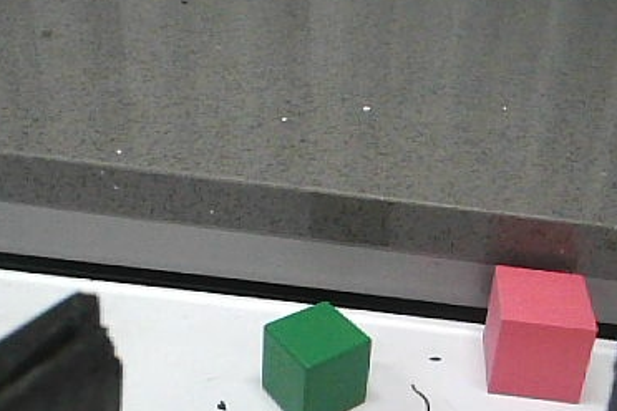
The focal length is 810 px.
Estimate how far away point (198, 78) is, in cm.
71.4
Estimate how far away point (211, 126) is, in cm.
62.7
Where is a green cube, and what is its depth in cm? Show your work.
Pixel: (315, 353)
Endpoints: (266, 387), (367, 337)
Apparent size = sqrt((367 - 266)^2 + (387 - 337)^2) = 113 px
Real size ≈ 7.2 cm
Depth = focal length * real size / apparent size = 810 * 7.2 / 113 = 51.6 cm
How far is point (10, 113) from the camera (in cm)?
61.5
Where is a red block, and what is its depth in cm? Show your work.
Pixel: (539, 333)
Endpoints: (532, 397), (547, 272)
Apparent size = sqrt((547 - 532)^2 + (397 - 272)^2) = 126 px
Real size ≈ 8.2 cm
Depth = focal length * real size / apparent size = 810 * 8.2 / 126 = 52.7 cm
